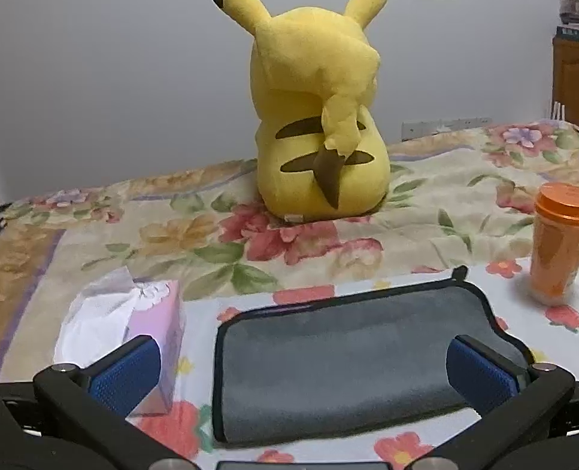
Between the point at 366,356 and the point at 512,449, what's closest to the camera?
the point at 512,449

Farther one, the point at 523,259 or the point at 118,176?
the point at 118,176

What is the direct line distance between the point at 512,449 and the point at 523,259?
0.588 metres

From where this photo was taken, how far away is the point at 53,122?
1.628 metres

distance camera the point at 25,220
0.829 metres

What is the true 3D distance from the point at 53,122 to the point at 25,220?
1.004 metres

